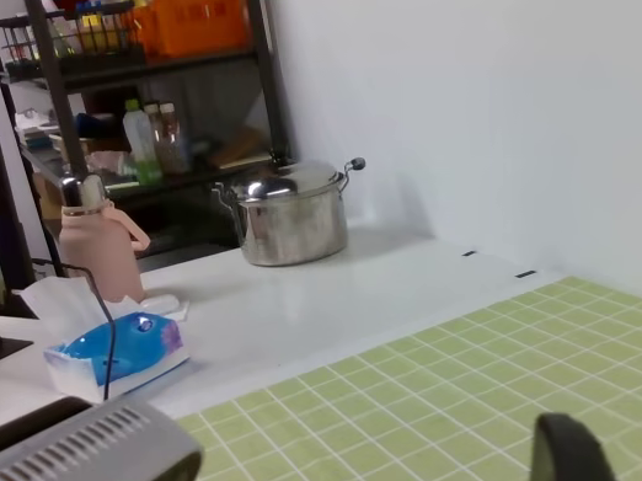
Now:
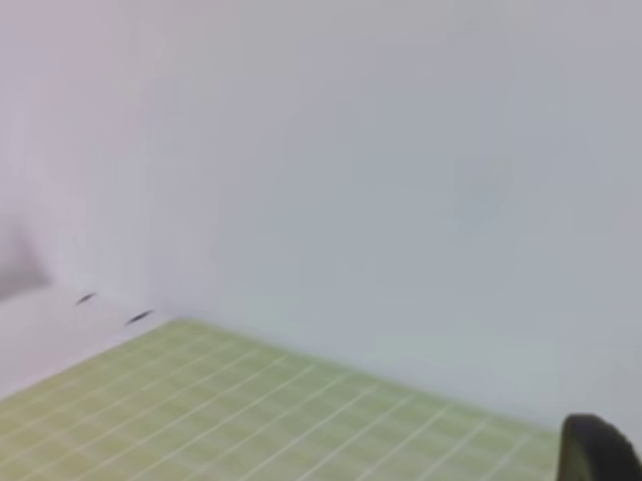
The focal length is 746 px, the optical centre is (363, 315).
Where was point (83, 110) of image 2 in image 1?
[499, 64]
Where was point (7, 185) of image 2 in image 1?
[407, 143]
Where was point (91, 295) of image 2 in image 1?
[473, 251]
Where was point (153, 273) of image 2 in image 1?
[550, 229]
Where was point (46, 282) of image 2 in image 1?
[431, 237]
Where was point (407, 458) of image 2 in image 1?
out of view
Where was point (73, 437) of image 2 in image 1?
[491, 377]
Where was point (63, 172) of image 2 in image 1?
[467, 129]
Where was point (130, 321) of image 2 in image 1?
[521, 277]
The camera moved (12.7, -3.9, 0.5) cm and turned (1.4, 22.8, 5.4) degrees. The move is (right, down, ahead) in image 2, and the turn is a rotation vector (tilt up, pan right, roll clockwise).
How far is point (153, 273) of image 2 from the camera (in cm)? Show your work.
Match in image 1: (550, 229)
Lens distortion: small
Corrected for the turn = (550, 229) rotated by (-1.4, -22.8, -5.4) degrees = (241, 246)
Shift in x = 241 - 153 = 88 px
Pixels from centre = 241 - 363 = -122 px
Depth = (focal length · move right - pixels from centre · move ahead) / shift = (746 · 12.7 - (-122) · 0.5) / 88 = (9474.2 - (-61)) / 88 = 9535.2 / 88 = 108.4 cm
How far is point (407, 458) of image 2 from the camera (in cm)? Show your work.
Match in image 1: out of view, so can't triangulate
Depth ≈ 70.8 cm
